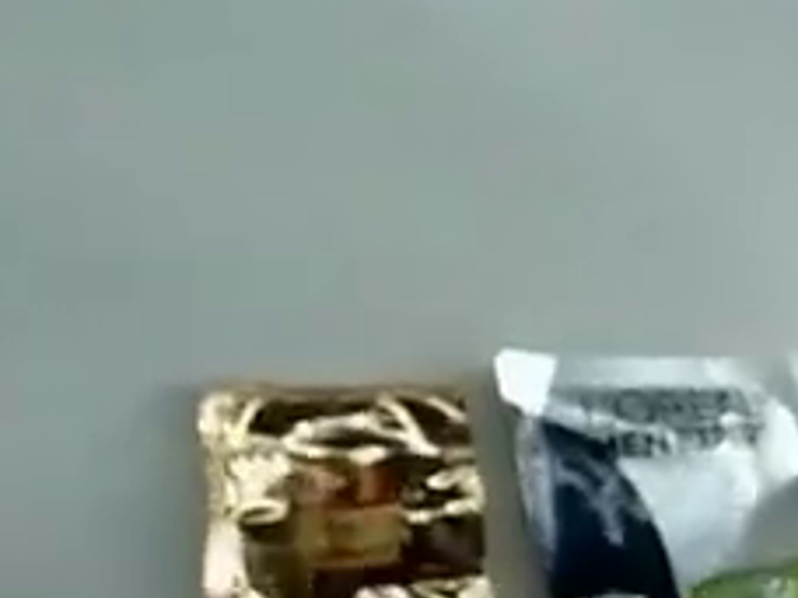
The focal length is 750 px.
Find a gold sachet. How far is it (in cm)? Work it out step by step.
Position in the image: (341, 491)
Edges: (206, 528), (479, 522)
Apparent span = √((479 - 206)² + (528 - 522)²) = 273 px
True span ≈ 6.1 cm
Depth = focal length · true span / apparent span = 750 · 6.1 / 273 = 16.8 cm
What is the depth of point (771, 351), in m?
0.206
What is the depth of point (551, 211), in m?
0.216
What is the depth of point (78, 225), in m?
0.182
